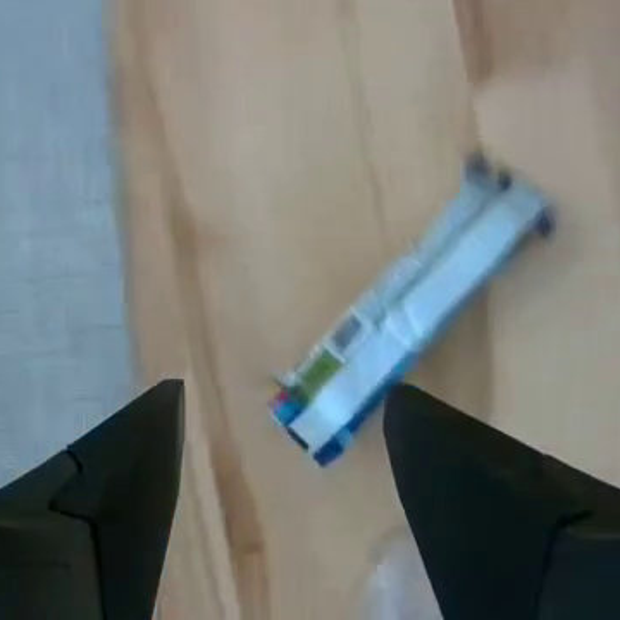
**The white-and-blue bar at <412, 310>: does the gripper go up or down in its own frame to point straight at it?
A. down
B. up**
A.

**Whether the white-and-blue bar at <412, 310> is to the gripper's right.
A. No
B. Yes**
B.

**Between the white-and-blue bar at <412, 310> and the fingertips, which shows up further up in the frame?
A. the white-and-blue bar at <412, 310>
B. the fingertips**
A.

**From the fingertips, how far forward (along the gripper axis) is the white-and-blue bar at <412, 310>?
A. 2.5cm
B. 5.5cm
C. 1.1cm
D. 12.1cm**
D.

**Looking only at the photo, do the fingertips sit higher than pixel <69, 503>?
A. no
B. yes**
B.

